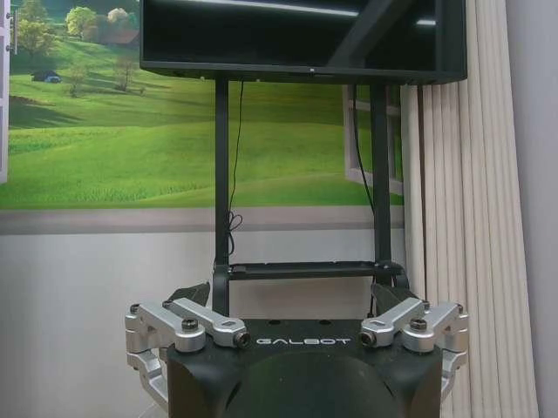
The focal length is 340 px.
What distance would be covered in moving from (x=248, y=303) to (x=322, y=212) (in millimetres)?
404

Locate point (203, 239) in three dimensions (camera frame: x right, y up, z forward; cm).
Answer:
(-24.5, -9.6, 117.9)

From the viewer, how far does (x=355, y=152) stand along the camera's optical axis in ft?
4.013

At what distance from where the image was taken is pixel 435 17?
1.019m

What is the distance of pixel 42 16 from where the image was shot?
1182 mm

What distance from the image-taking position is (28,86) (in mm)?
1167

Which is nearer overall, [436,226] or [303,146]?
[436,226]

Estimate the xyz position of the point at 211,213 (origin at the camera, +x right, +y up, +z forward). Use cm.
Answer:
(-21.9, -0.6, 118.5)

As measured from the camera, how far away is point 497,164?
1104mm

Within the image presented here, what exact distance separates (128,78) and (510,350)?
154.7cm

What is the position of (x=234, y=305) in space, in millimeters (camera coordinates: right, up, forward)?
(-139, -321, 1173)

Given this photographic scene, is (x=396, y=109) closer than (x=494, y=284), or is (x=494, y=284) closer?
(x=494, y=284)

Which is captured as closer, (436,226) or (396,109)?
(436,226)

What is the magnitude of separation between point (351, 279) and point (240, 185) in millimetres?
511

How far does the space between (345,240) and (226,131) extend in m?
0.553

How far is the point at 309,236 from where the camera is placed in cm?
120.0

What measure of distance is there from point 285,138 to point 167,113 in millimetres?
421

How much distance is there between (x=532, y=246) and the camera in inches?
42.98

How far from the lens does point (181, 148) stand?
46.82 inches

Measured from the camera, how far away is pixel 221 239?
1043mm

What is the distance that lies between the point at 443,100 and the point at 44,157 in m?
1.352
